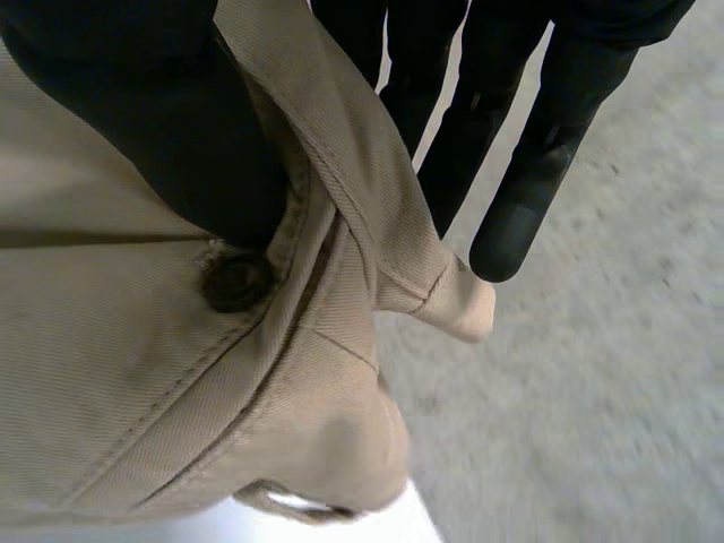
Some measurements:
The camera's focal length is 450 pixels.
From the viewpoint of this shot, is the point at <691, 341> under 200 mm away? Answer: No
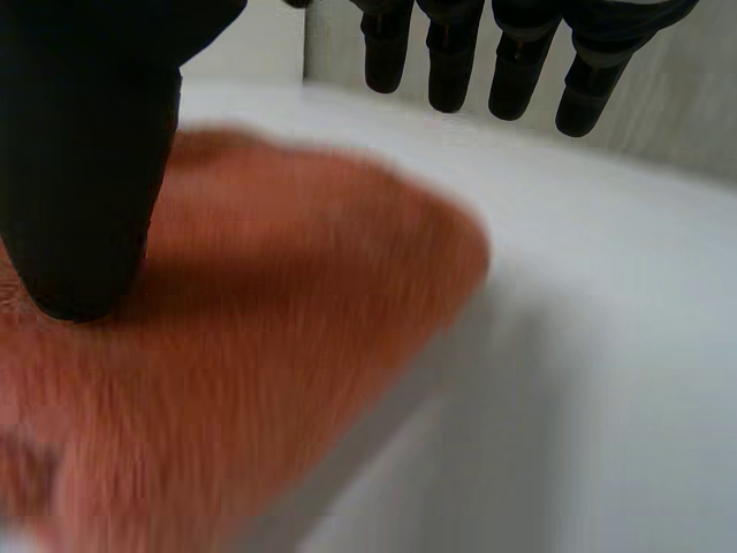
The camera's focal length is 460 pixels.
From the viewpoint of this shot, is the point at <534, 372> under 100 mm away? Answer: No
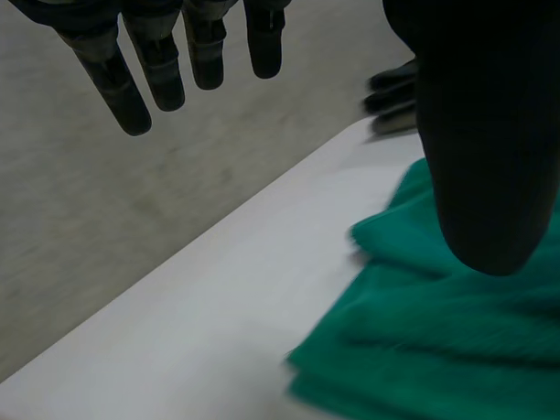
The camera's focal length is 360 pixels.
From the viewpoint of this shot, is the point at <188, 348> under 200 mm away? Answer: No
